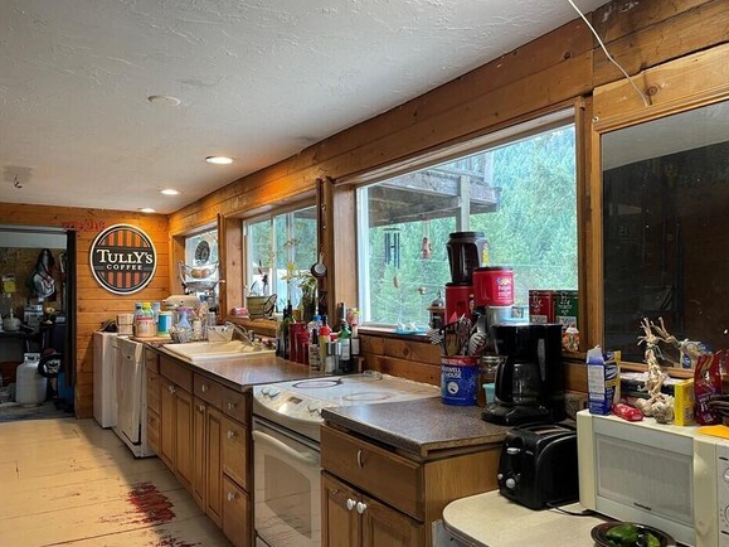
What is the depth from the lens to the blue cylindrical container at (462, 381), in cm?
197.4
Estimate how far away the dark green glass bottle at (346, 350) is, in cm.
284.6
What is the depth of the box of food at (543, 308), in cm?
190.9
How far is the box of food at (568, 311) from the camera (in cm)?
183.0
